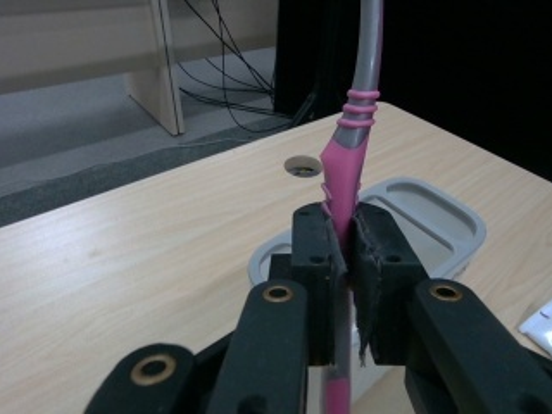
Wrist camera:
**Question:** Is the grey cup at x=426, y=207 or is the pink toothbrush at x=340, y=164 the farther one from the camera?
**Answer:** The grey cup is deeper.

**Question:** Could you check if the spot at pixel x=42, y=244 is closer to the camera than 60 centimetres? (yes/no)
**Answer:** yes

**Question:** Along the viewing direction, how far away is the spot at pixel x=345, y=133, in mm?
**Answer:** The depth is 94 millimetres.

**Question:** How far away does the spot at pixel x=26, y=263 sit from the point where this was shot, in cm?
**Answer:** Close to 34.8 centimetres.

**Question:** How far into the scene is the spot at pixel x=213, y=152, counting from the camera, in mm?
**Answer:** Estimated at 1669 millimetres.

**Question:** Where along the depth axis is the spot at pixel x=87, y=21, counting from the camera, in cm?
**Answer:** 131.4 centimetres.

